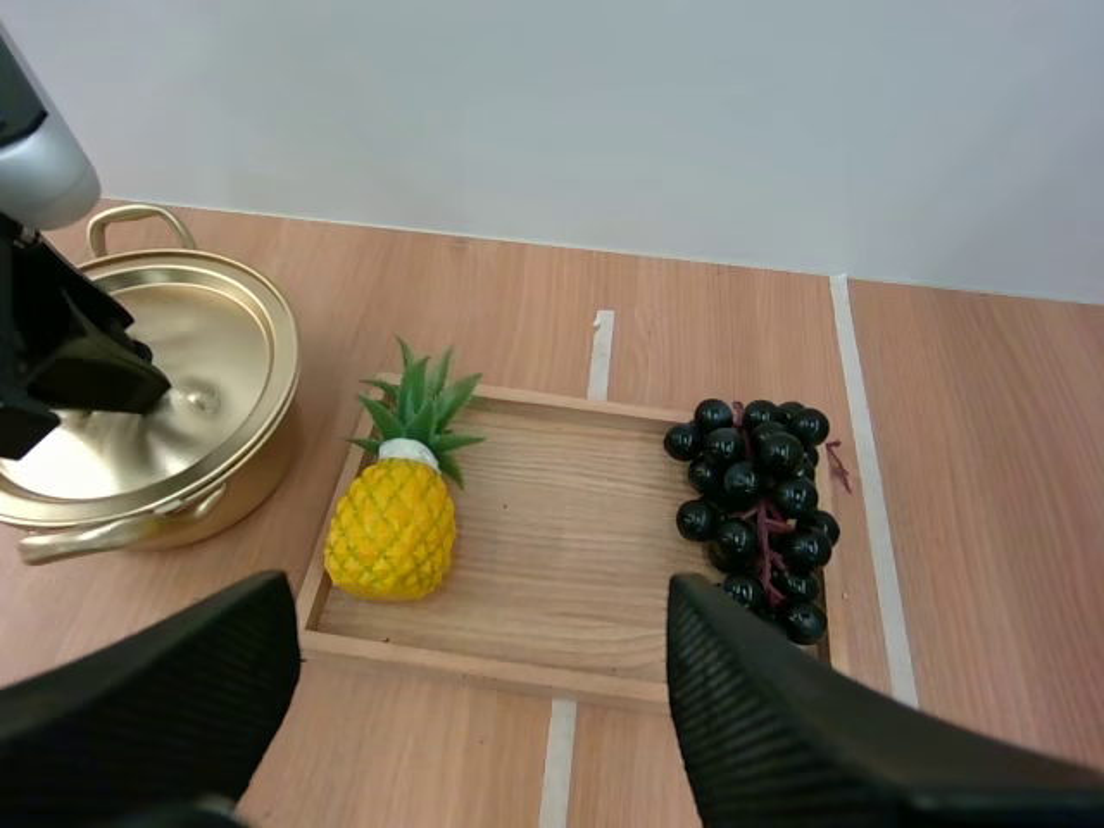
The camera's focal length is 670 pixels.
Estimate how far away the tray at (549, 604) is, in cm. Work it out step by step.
True size ≈ 16.0 cm
Opposite edges: (494, 685), (538, 394)
Size in pixels = √((538 - 494)² + (685 - 394)²) = 294 px
Depth = focal length · true size / size in pixels = 670 · 16.0 / 294 = 36.5 cm
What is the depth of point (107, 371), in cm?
29.1
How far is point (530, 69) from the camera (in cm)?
38.5
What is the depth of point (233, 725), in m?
0.10
